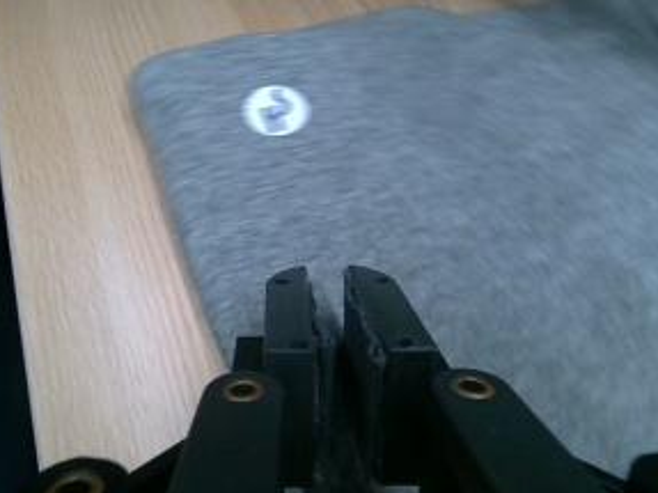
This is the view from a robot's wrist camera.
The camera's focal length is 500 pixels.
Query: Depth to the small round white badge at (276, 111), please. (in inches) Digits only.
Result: 7.8
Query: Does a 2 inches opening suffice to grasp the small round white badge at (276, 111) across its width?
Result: Yep
